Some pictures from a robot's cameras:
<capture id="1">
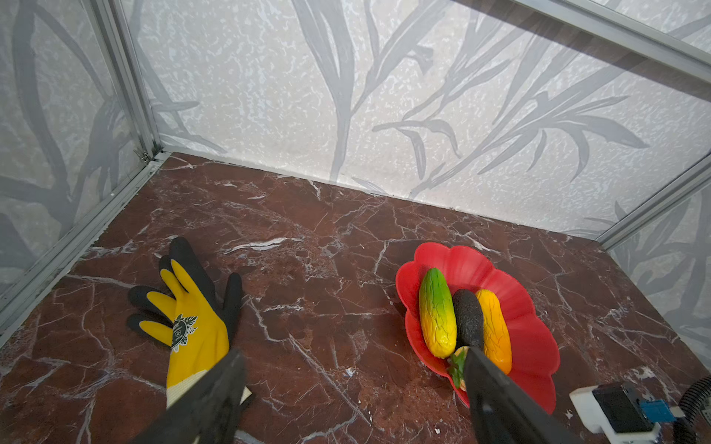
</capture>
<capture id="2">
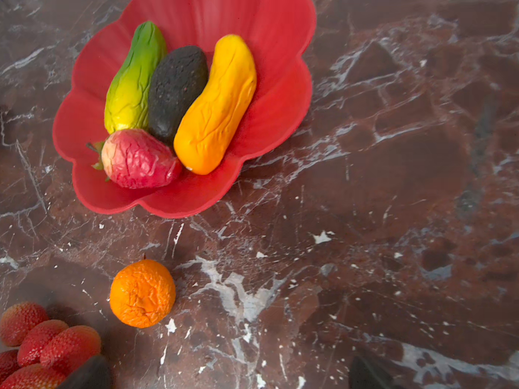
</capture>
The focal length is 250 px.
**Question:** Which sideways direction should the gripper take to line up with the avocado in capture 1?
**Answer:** right

